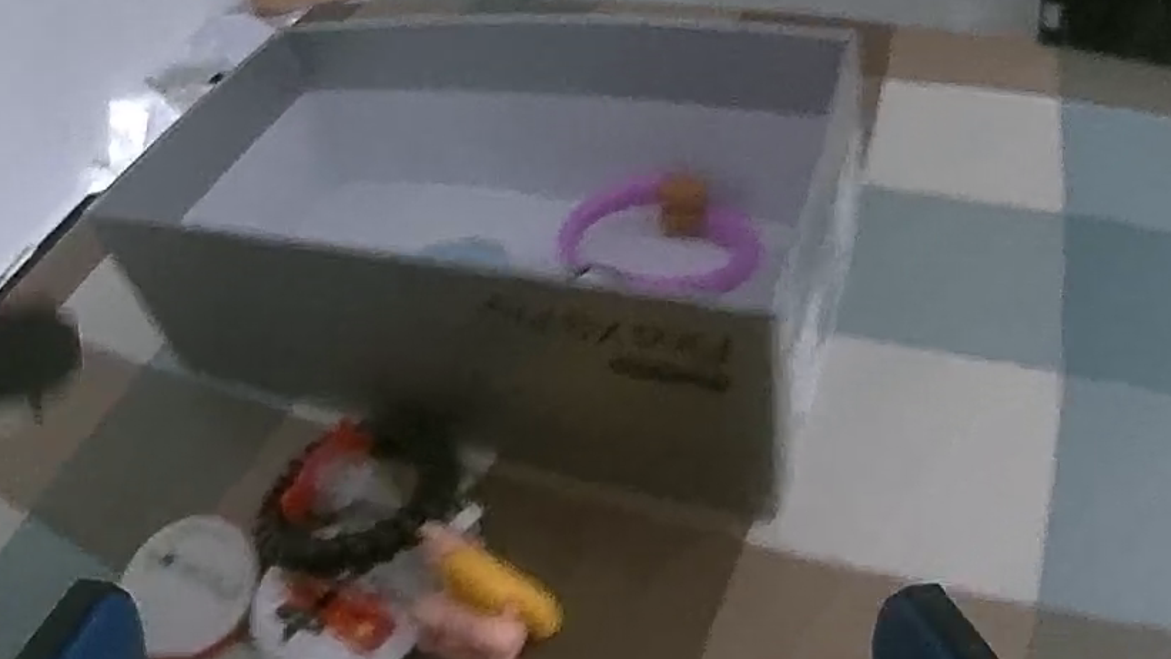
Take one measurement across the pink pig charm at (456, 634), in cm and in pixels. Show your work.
Real size ≈ 2.1 cm
Edge pixels: (413, 622), (518, 652)
Size in the image = sqrt((518 - 413)^2 + (652 - 622)^2) = 109 px
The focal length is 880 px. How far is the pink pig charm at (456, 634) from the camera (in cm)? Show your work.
Distance = focal length * real size / size in the image = 880 * 2.1 / 109 = 17.0 cm
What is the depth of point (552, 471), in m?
0.202
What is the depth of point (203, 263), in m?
0.204
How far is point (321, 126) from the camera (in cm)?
28.9
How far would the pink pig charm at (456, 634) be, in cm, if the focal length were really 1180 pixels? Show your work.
Distance = focal length * real size / size in the image = 1180 * 2.1 / 109 = 22.7 cm
